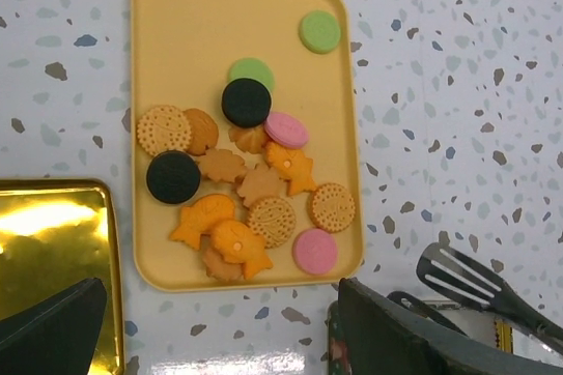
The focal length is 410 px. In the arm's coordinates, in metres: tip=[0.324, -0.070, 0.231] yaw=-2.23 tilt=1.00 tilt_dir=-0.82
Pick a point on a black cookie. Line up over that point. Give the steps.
Black cookie: pixel (246, 98)
Where the gripper would land: (169, 278)
Error right in the picture ≈ 0.063 m
Error up in the picture ≈ 0.162 m
Picture right, in the arm's axes = (cos(yaw), sin(yaw)) = (cos(-2.23), sin(-2.23)) = (-0.612, -0.790)
Picture up, in the arm's axes = (-sin(yaw), cos(yaw)) = (0.790, -0.612)
Move = error right × picture right + error up × picture up = 0.063 × (-0.612, -0.790) + 0.162 × (0.790, -0.612) = (0.089, -0.149) m
Goal = tip + move = (0.324, -0.070) + (0.089, -0.149) = (0.413, -0.219) m
Length of the move = √(0.089² + (-0.149)²) = 0.174 m
Lined up before moving (within 0.02 m)? 0.174 ≥ 0.02, so no
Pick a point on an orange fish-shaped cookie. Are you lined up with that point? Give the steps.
Orange fish-shaped cookie: pixel (213, 209)
Where the gripper would land: (169, 278)
Error right in the picture ≈ 0.035 m
Error up in the picture ≈ 0.059 m
Picture right, in the arm's axes = (cos(yaw), sin(yaw)) = (cos(-2.23), sin(-2.23)) = (-0.612, -0.790)
Picture up, in the arm's axes = (-sin(yaw), cos(yaw)) = (0.790, -0.612)
Move = error right × picture right + error up × picture up = 0.035 × (-0.612, -0.790) + 0.059 × (0.790, -0.612) = (0.025, -0.064) m
Goal = tip + move = (0.324, -0.070) + (0.025, -0.064) = (0.349, -0.134) m
Length of the move = √(0.025² + (-0.064)²) = 0.069 m
Lined up (within 0.02 m)? 0.069 ≥ 0.02, so no
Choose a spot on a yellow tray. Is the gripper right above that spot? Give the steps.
Yellow tray: pixel (199, 18)
Where the gripper would land: (169, 278)
Error right in the picture ≈ 0.022 m
Error up in the picture ≈ 0.249 m
Picture right, in the arm's axes = (cos(yaw), sin(yaw)) = (cos(-2.23), sin(-2.23)) = (-0.612, -0.790)
Picture up, in the arm's axes = (-sin(yaw), cos(yaw)) = (0.790, -0.612)
Move = error right × picture right + error up × picture up = 0.022 × (-0.612, -0.790) + 0.249 × (0.790, -0.612) = (0.183, -0.170) m
Goal = tip + move = (0.324, -0.070) + (0.183, -0.170) = (0.507, -0.240) m
Length of the move = √(0.183² + (-0.170)²) = 0.250 m
Lined up (within 0.02 m)? 0.250 ≥ 0.02, so no
